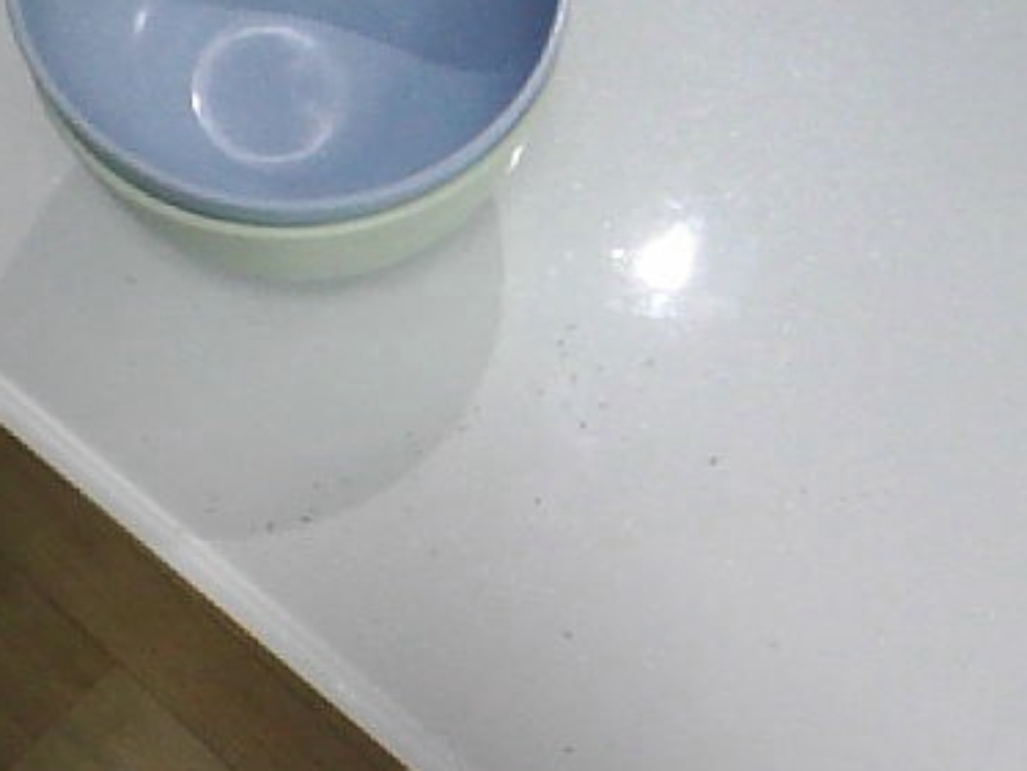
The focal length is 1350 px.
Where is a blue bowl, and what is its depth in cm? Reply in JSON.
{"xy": [278, 64], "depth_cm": 38.1}
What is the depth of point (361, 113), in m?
0.376
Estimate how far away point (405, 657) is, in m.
0.338
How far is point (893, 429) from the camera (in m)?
0.356
